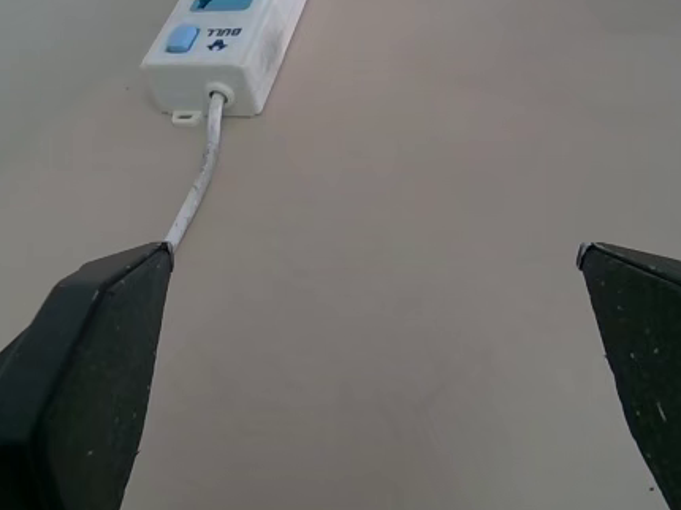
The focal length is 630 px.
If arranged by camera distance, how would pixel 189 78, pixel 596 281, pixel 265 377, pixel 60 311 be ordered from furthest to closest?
pixel 189 78 → pixel 265 377 → pixel 596 281 → pixel 60 311

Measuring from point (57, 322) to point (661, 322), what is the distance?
74 mm

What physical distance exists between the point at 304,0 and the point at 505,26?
0.374 feet

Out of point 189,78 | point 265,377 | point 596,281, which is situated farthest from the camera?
point 189,78

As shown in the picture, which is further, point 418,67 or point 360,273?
point 418,67

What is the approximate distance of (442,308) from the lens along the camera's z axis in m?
0.227

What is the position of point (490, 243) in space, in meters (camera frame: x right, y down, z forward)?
(0.057, -0.005, 0.240)

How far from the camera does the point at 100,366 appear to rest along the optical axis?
0.234 ft

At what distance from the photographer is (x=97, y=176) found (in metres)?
0.293

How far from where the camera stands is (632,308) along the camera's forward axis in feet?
0.296

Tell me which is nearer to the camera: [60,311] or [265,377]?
[60,311]

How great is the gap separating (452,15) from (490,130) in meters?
0.093

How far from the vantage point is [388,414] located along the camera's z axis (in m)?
0.205

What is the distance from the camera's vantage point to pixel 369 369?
216 mm

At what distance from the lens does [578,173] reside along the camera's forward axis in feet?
0.835

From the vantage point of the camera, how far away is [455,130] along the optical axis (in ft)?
0.918

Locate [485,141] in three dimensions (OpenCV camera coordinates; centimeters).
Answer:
(6.3, -5.0, 27.3)

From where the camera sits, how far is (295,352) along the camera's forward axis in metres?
0.223

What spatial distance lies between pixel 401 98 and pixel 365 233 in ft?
0.272

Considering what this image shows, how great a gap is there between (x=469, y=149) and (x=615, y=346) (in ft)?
0.604

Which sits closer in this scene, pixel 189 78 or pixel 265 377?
pixel 265 377

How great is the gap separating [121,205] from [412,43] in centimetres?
16.8

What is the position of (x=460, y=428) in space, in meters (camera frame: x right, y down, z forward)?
(0.037, 0.054, 0.199)
